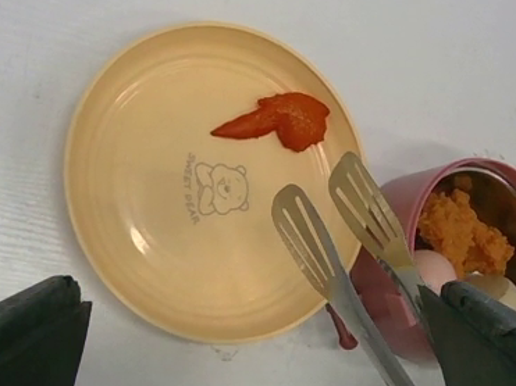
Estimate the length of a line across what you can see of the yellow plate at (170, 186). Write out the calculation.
Actual size ≈ 19.7 cm
Edge pixels: (212, 24), (212, 342)
Size in the image = 342 - 24 = 318 px
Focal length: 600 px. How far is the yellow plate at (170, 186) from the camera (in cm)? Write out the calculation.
Distance = focal length × actual size / size in the image = 600 × 19.7 / 318 = 37.2 cm
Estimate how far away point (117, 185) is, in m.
0.357
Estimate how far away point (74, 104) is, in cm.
35.9
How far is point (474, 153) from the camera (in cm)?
50.3
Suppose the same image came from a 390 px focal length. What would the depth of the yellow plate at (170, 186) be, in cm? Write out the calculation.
Distance = focal length × actual size / size in the image = 390 × 19.7 / 318 = 24.2 cm
